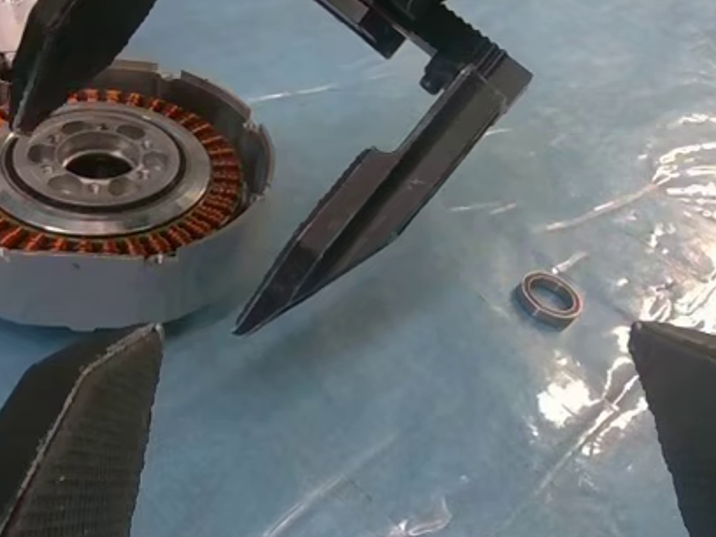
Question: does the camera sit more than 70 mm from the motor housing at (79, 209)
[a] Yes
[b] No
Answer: a

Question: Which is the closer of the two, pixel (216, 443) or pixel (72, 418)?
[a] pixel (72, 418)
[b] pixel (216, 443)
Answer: a

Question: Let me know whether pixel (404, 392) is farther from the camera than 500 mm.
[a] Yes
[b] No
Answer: b

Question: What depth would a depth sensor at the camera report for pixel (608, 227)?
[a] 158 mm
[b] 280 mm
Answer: b

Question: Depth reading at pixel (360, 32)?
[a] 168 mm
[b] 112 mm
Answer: a

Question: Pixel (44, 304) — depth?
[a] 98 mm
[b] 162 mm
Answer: b

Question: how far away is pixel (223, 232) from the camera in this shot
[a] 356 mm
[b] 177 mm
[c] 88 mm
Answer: b

